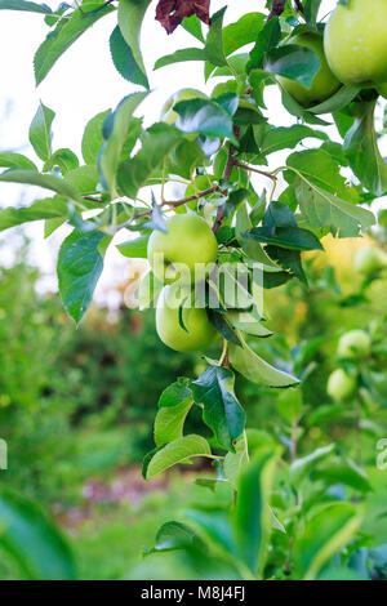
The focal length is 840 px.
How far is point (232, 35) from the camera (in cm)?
86.6
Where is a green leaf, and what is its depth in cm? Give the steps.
Location: (254, 509)
Opposite edges: (252, 571), (263, 449)
Apparent size = √((263 - 252)² + (571 - 449)²) = 122 px
Real size ≈ 7.4 cm
Distance from the camera = focal length · real size / apparent size = 840 · 7.4 / 122 = 51.0 cm
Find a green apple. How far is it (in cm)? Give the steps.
Location: (320, 79)
Opposite edges: (311, 32), (312, 105)
Apparent size = √((312 - 311)² + (105 - 32)²) = 73 px
Real size ≈ 7.1 cm
Distance from the camera = focal length · real size / apparent size = 840 · 7.1 / 73 = 81.7 cm
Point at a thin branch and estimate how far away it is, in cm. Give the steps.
Location: (191, 197)
Opposite edges: (161, 205), (219, 187)
Apparent size = √((219 - 161)² + (205 - 187)²) = 61 px
Real size ≈ 5.7 cm
Distance from the camera = focal length · real size / apparent size = 840 · 5.7 / 61 = 78.5 cm
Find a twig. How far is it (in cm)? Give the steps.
Location: (226, 178)
Opposite edges: (216, 232), (236, 127)
Apparent size = √((236 - 216)² + (232 - 127)²) = 107 px
Real size ≈ 10.4 cm
Distance from the camera = focal length · real size / apparent size = 840 · 10.4 / 107 = 81.6 cm
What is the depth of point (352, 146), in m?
0.860
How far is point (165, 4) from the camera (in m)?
0.815
